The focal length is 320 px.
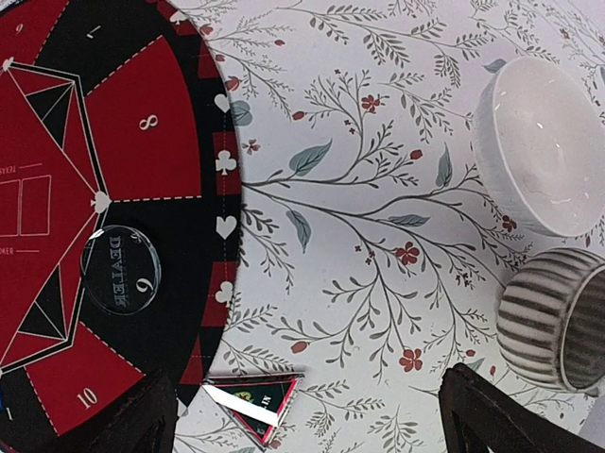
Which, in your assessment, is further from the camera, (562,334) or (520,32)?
(520,32)

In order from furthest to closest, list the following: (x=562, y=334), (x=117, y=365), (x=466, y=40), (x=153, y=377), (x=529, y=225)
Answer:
1. (x=466, y=40)
2. (x=117, y=365)
3. (x=529, y=225)
4. (x=562, y=334)
5. (x=153, y=377)

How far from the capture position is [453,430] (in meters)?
0.08

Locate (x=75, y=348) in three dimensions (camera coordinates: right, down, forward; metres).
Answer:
(-0.171, 0.093, 0.186)

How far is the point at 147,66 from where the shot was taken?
0.20 m

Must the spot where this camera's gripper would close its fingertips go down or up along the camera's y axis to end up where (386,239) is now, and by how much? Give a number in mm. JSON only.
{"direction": "up", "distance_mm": 43}

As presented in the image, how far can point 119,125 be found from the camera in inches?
7.72

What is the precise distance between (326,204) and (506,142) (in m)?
0.14

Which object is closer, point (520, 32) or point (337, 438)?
point (337, 438)

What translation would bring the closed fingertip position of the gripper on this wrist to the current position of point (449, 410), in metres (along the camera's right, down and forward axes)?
(0.047, 0.010, -0.006)

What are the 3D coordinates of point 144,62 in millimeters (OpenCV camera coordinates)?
(-119, -121, 199)

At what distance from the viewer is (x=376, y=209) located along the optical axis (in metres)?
0.21

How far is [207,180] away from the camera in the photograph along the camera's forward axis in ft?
0.65

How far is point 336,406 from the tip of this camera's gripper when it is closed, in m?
0.13

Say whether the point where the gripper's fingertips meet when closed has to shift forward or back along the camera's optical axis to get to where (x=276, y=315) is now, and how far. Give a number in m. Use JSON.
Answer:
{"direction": "forward", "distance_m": 0.106}

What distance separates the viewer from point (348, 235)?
20.4 cm

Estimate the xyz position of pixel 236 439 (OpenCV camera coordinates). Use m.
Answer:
(-0.048, 0.155, 0.193)

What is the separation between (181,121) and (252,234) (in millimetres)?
91

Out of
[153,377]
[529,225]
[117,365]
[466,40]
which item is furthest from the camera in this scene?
[466,40]

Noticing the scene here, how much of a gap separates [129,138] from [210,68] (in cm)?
7.5

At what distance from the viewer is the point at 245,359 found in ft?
0.65

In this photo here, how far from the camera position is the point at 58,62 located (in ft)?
0.64

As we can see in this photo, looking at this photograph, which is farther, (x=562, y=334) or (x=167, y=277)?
(x=167, y=277)

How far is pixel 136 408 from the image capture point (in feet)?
0.23

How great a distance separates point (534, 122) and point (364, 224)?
150 mm

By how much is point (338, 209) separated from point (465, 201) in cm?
9.4

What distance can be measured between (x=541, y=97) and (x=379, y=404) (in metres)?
0.24
